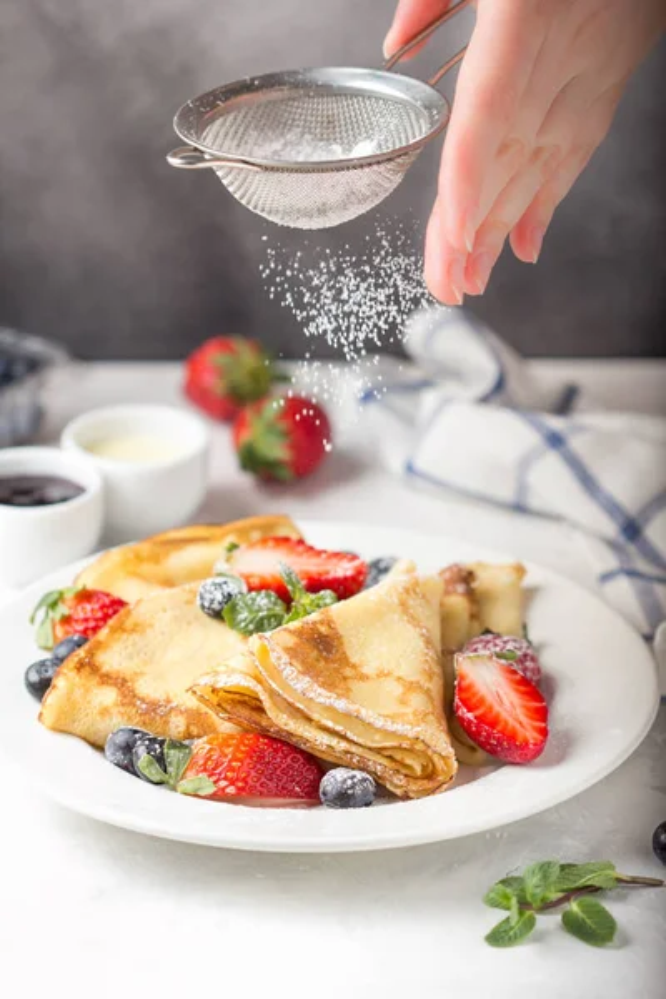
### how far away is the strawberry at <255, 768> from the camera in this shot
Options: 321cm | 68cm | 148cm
68cm

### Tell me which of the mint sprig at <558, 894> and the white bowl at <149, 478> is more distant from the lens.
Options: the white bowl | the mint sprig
the white bowl

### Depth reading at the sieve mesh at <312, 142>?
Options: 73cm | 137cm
73cm

